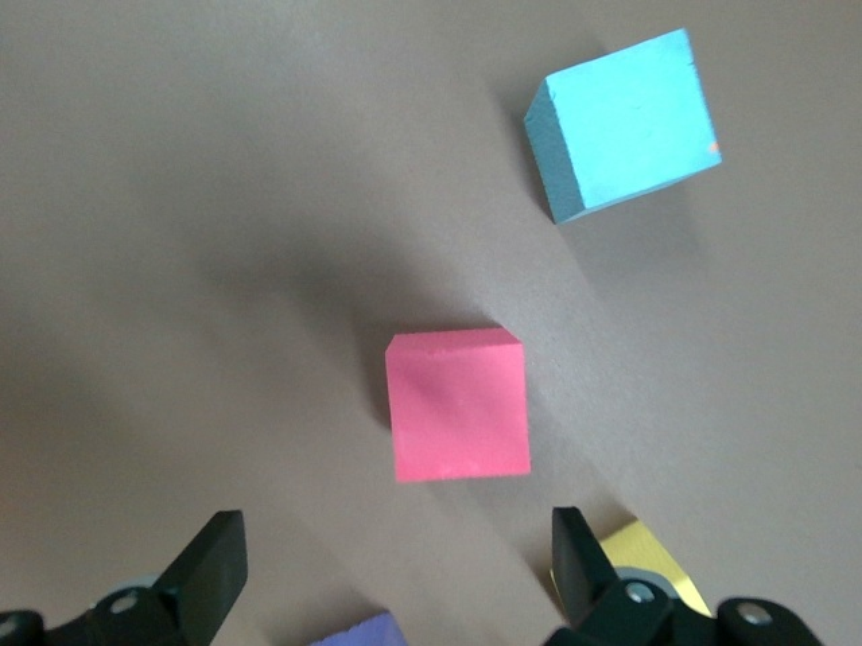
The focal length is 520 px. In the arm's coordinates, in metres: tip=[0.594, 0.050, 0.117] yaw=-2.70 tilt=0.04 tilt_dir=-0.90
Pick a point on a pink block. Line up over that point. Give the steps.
Pink block: pixel (455, 382)
Spot straight below the gripper: (408, 452)
Offset right in the image: about 0.021 m
Offset up in the image: about 0.030 m
Image right, in the arm's axes = (cos(yaw), sin(yaw)) = (cos(-2.70), sin(-2.70)) = (-0.904, -0.427)
Image up, in the arm's axes = (-sin(yaw), cos(yaw)) = (0.427, -0.904)
Move = offset right * image right + offset up * image up = 0.021 * (-0.904, -0.427) + 0.030 * (0.427, -0.904) = (-0.006, -0.036) m
Goal = tip + move = (0.594, 0.050) + (-0.006, -0.036) = (0.588, 0.014) m
Length of the move = sqrt((-0.006)^2 + (-0.036)^2) = 0.036 m
Already lined up (within 0.02 m)? 0.036 >= 0.02, so no
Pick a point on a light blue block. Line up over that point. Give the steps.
Light blue block: pixel (617, 124)
Spot straight below the gripper: (408, 452)
Offset right in the image: about 0.090 m
Offset up in the image: about 0.139 m
Image right, in the arm's axes = (cos(yaw), sin(yaw)) = (cos(-2.70), sin(-2.70)) = (-0.904, -0.427)
Image up, in the arm's axes = (-sin(yaw), cos(yaw)) = (0.427, -0.904)
Move = offset right * image right + offset up * image up = 0.090 * (-0.904, -0.427) + 0.139 * (0.427, -0.904) = (-0.022, -0.164) m
Goal = tip + move = (0.594, 0.050) + (-0.022, -0.164) = (0.572, -0.114) m
Length of the move = sqrt((-0.022)^2 + (-0.164)^2) = 0.165 m
Already lined up (within 0.02 m)? 0.165 >= 0.02, so no
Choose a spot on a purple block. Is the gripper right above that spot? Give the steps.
Purple block: pixel (379, 626)
Spot straight below the gripper: (408, 452)
Offset right in the image: about -0.020 m
Offset up in the image: about -0.115 m
Image right, in the arm's axes = (cos(yaw), sin(yaw)) = (cos(-2.70), sin(-2.70)) = (-0.904, -0.427)
Image up, in the arm's axes = (-sin(yaw), cos(yaw)) = (0.427, -0.904)
Move = offset right * image right + offset up * image up = -0.020 * (-0.904, -0.427) + (-0.115) * (0.427, -0.904) = (-0.031, 0.113) m
Goal = tip + move = (0.594, 0.050) + (-0.031, 0.113) = (0.563, 0.163) m
Length of the move = sqrt((-0.031)^2 + 0.113^2) = 0.117 m
Lined up (within 0.02 m)? 0.117 >= 0.02, so no
